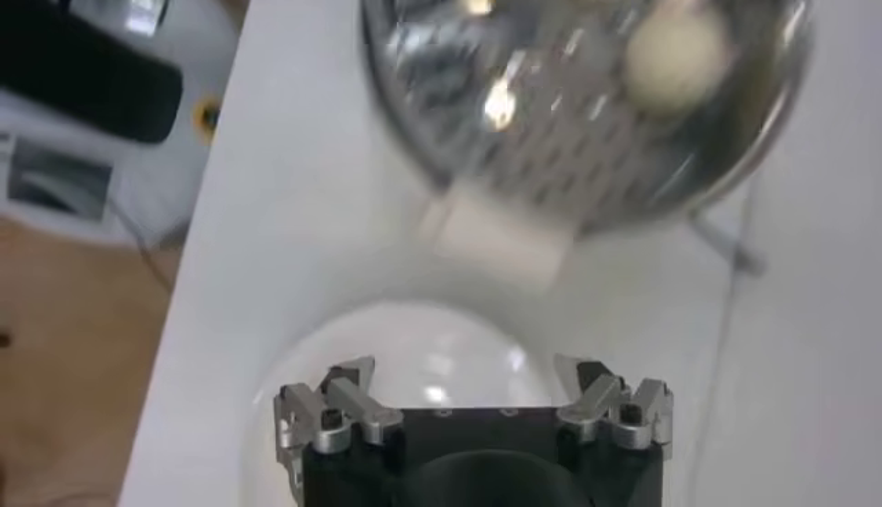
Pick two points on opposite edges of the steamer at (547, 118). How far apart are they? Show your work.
True size ~ 25.5 cm
Edge pixels: (390, 118), (784, 118)
Size in the image = 784 - 390 = 394 px
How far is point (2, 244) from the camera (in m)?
1.078
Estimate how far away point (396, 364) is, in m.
0.450
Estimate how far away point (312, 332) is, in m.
0.429
